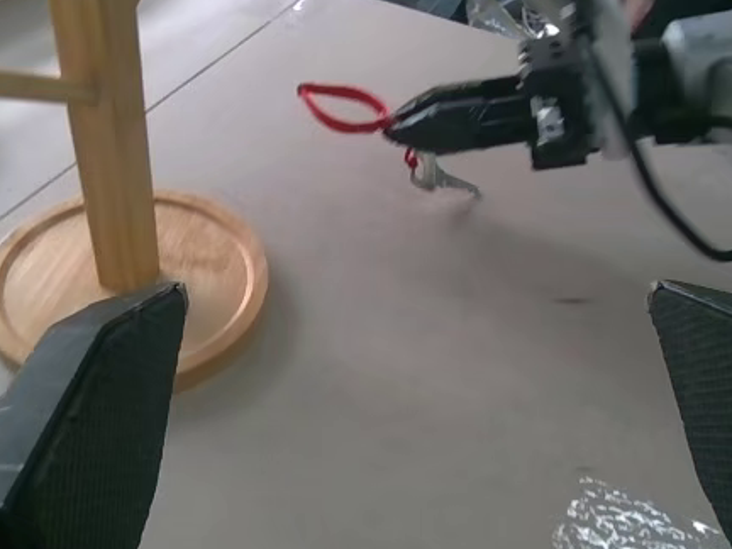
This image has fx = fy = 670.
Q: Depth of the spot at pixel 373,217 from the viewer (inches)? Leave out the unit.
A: 15.5
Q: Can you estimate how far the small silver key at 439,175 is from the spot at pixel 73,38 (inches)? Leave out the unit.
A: 9.7
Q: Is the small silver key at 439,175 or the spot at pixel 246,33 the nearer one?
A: small silver key at 439,175
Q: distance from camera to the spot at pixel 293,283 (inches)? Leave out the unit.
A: 13.7
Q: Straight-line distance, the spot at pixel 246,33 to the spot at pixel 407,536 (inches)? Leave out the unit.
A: 17.4
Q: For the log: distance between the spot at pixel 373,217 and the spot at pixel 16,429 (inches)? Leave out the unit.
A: 13.3
